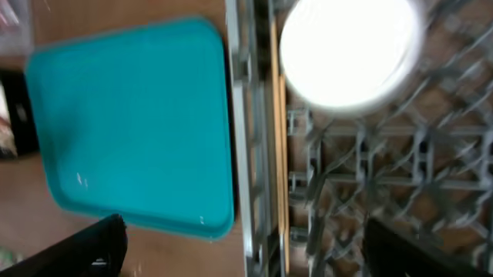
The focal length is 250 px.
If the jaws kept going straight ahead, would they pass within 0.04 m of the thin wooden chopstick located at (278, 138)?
No.

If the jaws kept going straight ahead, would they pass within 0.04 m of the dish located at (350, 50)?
No.

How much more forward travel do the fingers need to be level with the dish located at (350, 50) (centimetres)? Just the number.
11.9

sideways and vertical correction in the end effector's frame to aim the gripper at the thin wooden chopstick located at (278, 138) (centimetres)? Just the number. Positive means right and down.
[3.7, 4.7]

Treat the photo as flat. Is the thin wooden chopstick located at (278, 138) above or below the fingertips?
Above.

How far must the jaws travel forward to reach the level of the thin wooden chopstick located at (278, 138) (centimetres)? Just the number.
18.3

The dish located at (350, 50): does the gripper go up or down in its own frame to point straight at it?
up

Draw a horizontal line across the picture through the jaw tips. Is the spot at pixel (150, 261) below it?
Yes.

